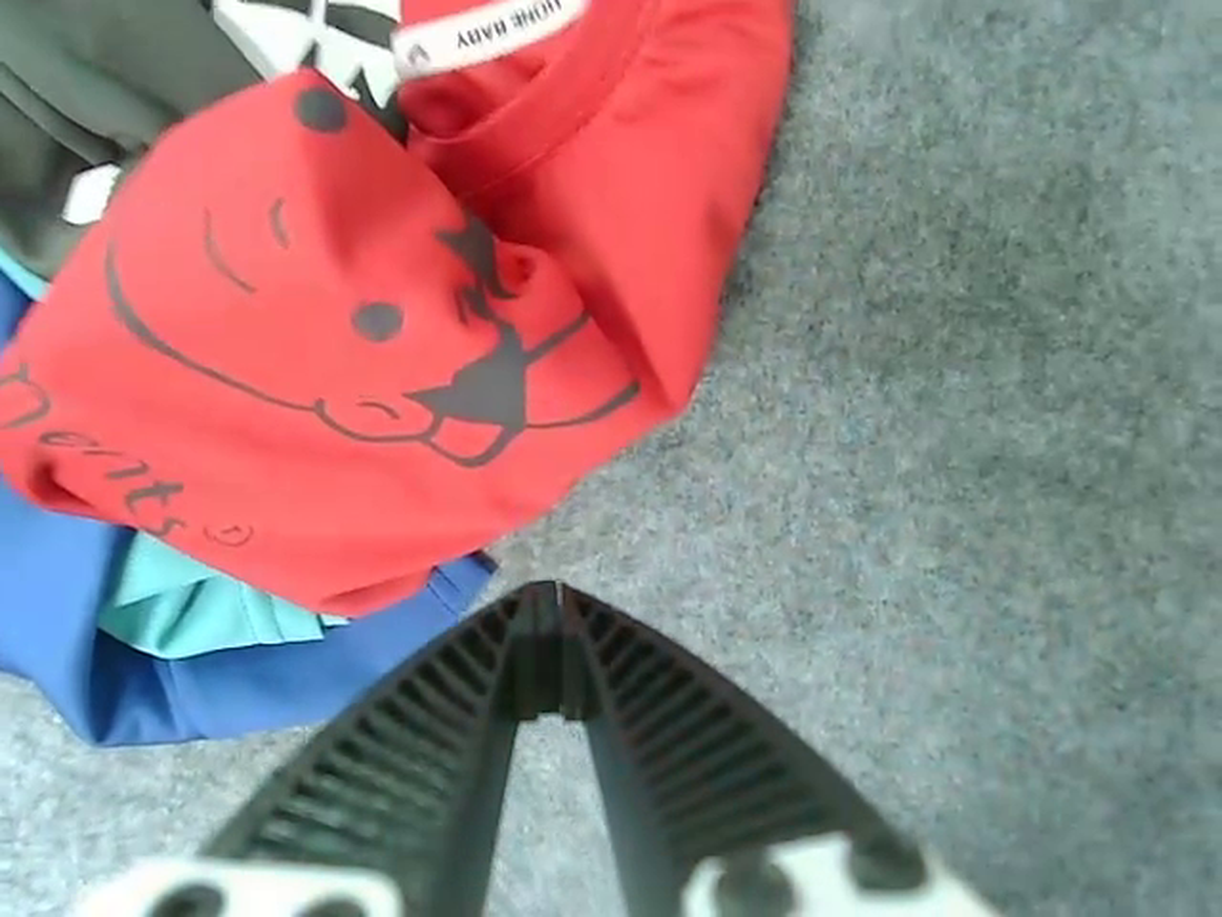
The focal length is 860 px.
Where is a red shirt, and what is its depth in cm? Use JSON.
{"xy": [333, 354], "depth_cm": 18.1}
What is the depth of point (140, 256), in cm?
17.2
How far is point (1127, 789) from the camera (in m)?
0.25
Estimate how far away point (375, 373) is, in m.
0.18
